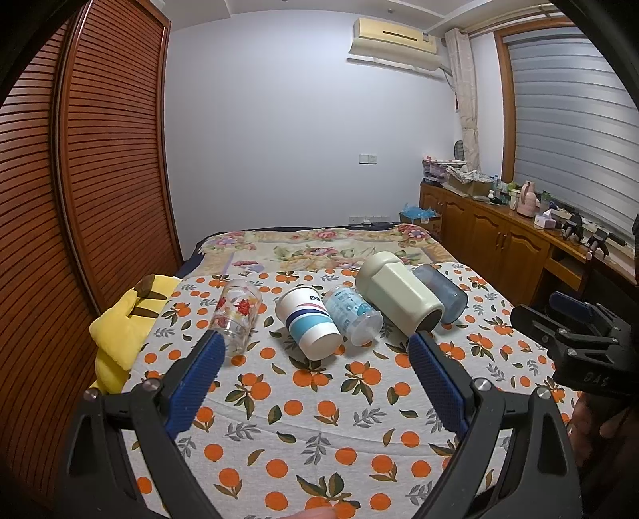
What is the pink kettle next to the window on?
The pink kettle is on the wooden cabinet.
Find the depth of the orange-print cloth at (320, 419). Reply in plain English.
That's 0.22 metres.
What's the z-distance of the spot at pixel (457, 180) from the camera? Reply in plain English.
1.67 metres or so.
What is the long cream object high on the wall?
It is an air conditioner.
Quick one: the spot at pixel (374, 110) or the spot at pixel (426, 280), which is farther out from the camera? Reply in plain English.
The spot at pixel (374, 110).
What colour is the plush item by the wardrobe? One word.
Yellow
Estimate how far from the lens the spot at pixel (303, 210) is. Reply in plain English.
2.24 metres, roughly.
